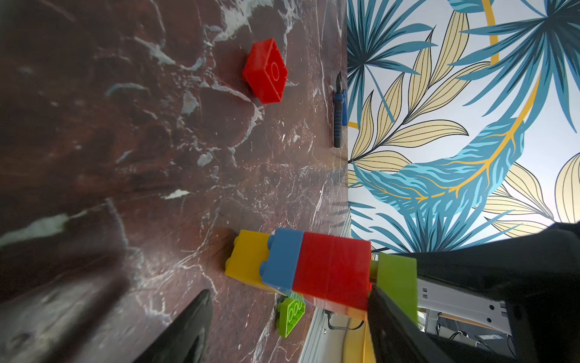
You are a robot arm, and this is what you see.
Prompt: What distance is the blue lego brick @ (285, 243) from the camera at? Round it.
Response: The blue lego brick @ (285, 243) sits about 12 cm away.

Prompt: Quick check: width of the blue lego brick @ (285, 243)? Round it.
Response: Best guess: 2 cm.

